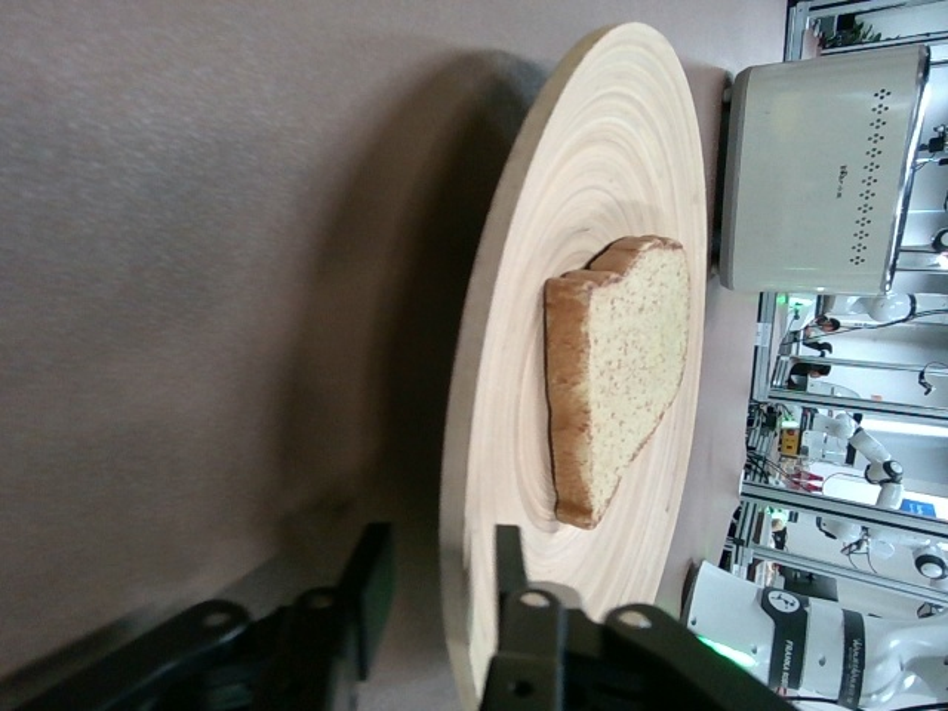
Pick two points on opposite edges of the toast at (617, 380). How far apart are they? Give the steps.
Actual size ≈ 11.8 cm
Edge pixels: (614, 241), (620, 484)
Size in the image = √((620 − 614)² + (484 − 241)²) = 243 px
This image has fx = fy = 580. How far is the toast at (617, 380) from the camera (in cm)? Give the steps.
Depth = focal length × actual size / size in the image = 580 × 11.8 / 243 = 28.2 cm
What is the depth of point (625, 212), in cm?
28.1
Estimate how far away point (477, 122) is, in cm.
20.0
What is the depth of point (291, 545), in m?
0.15
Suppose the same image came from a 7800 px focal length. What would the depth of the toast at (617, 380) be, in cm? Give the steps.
Depth = focal length × actual size / size in the image = 7800 × 11.8 / 243 = 378.8 cm
